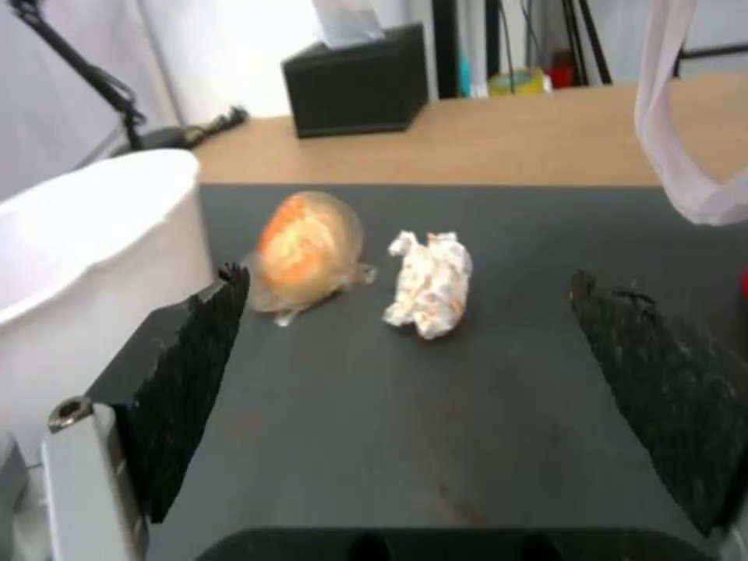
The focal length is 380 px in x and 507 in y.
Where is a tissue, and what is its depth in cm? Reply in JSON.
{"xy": [437, 269], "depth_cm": 24.9}
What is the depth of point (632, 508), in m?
0.168
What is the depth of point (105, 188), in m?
0.355
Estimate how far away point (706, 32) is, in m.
2.202
